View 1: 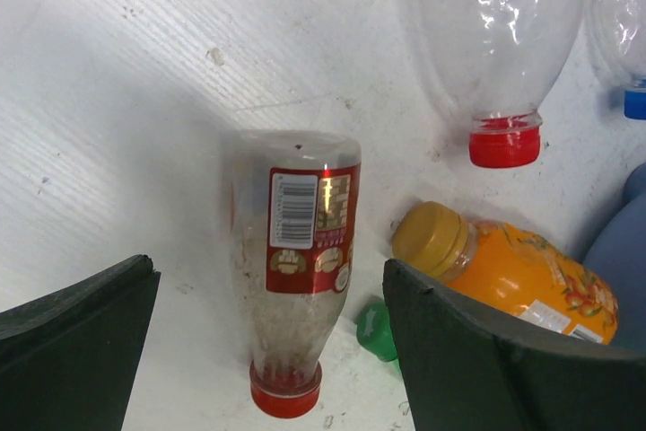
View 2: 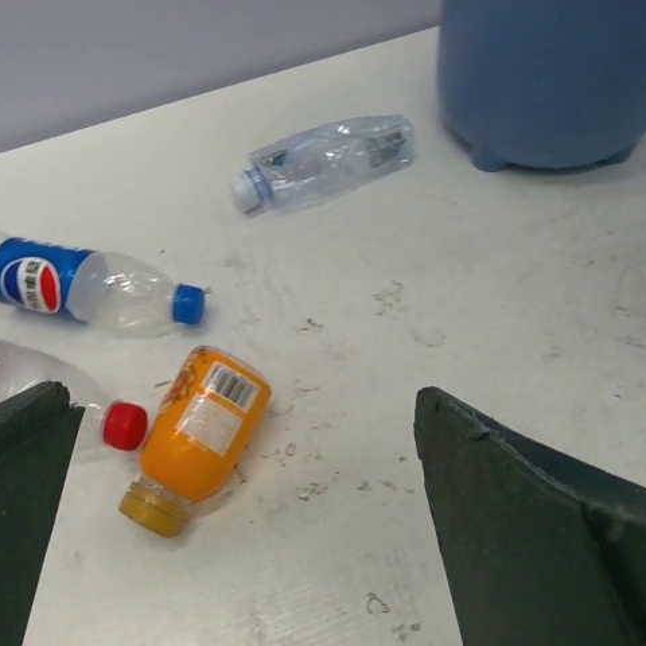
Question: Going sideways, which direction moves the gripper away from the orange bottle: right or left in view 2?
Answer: Right.

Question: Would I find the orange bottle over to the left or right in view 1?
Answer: Right.

